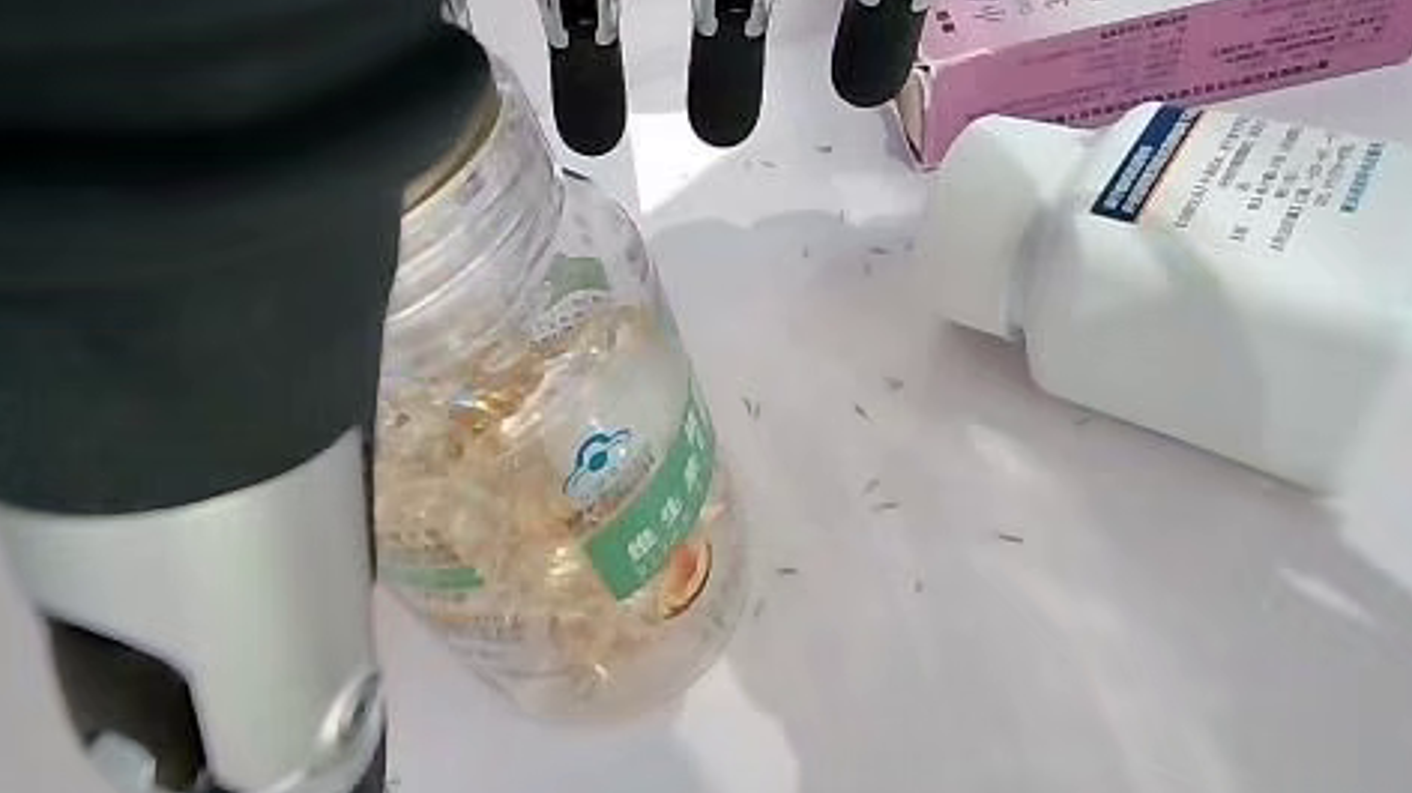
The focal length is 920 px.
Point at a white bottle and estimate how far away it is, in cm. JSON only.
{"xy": [1216, 276], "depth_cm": 12.3}
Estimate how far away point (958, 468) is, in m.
0.151
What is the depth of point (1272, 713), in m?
0.118
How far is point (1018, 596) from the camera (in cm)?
13.4
